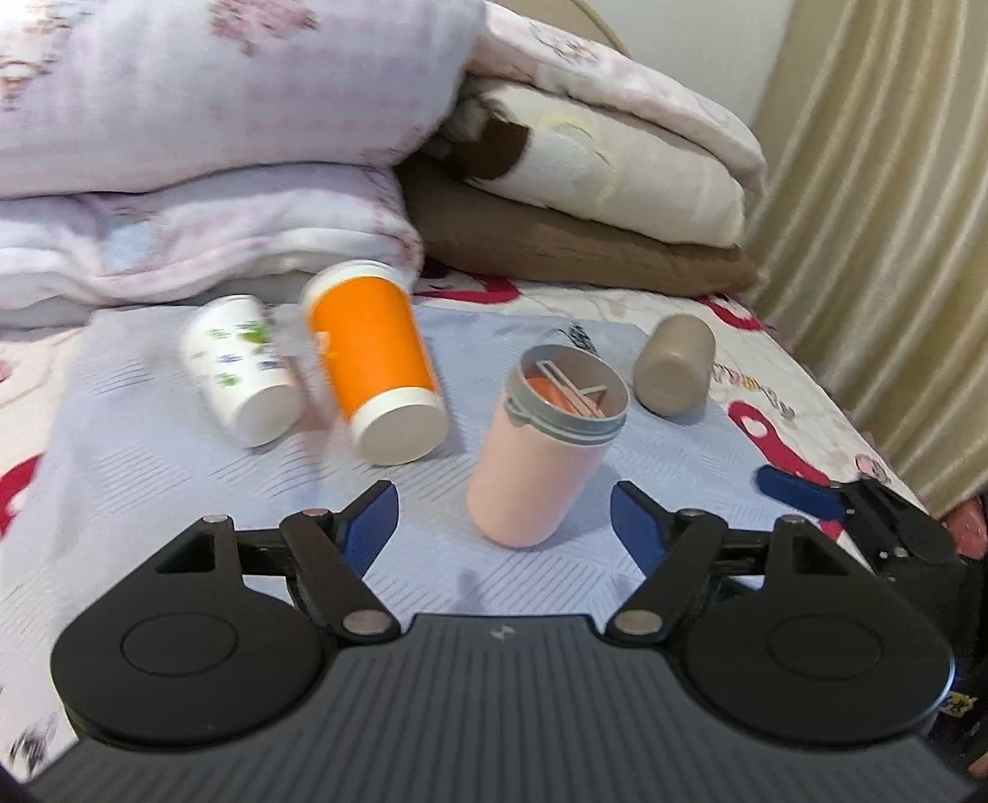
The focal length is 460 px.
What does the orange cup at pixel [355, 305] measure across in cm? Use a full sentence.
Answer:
A grasp on the orange cup at pixel [355, 305] requires a jaw opening of about 6.7cm.
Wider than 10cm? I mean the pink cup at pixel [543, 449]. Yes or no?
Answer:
No.
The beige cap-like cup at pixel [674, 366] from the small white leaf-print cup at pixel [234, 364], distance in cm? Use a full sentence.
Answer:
The actual distance between the beige cap-like cup at pixel [674, 366] and the small white leaf-print cup at pixel [234, 364] is close to 34.8cm.
